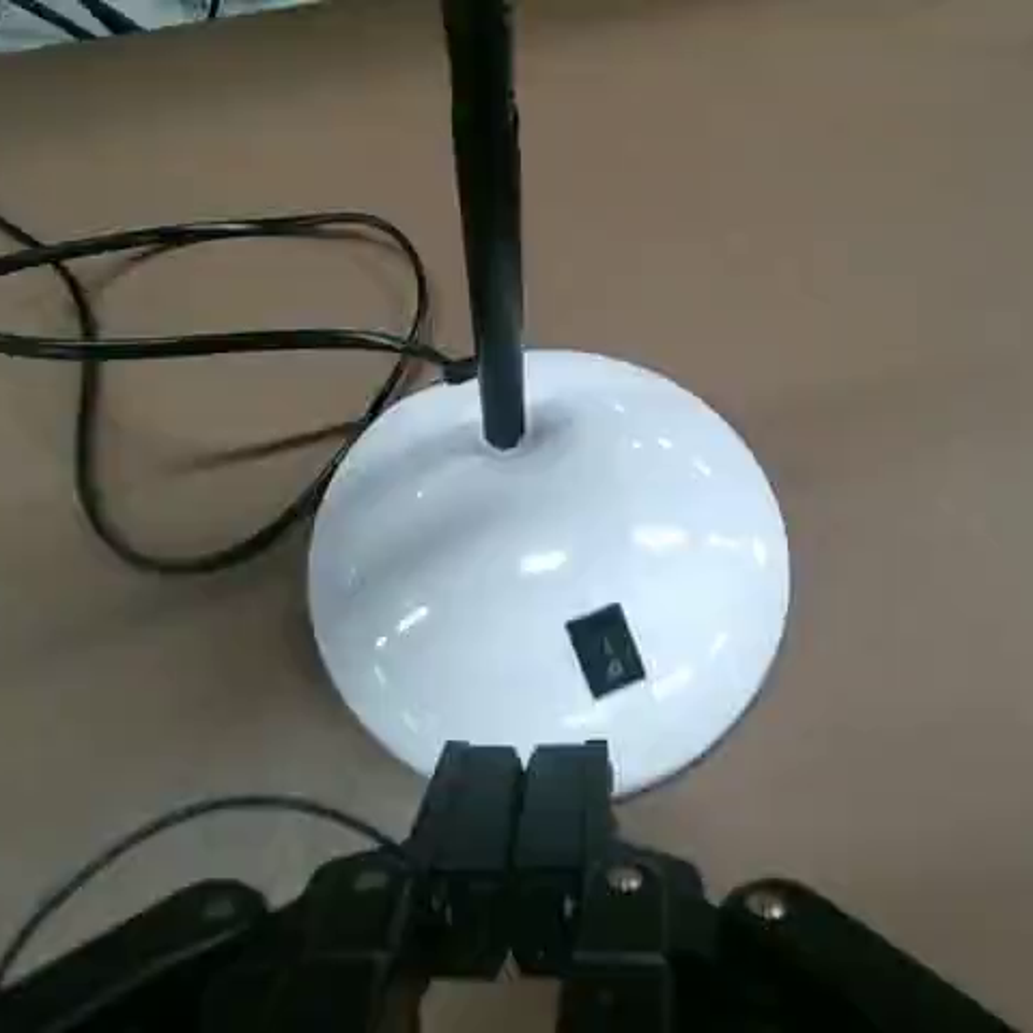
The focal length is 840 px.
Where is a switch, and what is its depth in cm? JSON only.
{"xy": [605, 653], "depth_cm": 22.4}
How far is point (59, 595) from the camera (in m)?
0.240
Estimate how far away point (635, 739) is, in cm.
22.2
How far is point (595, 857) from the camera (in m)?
0.107
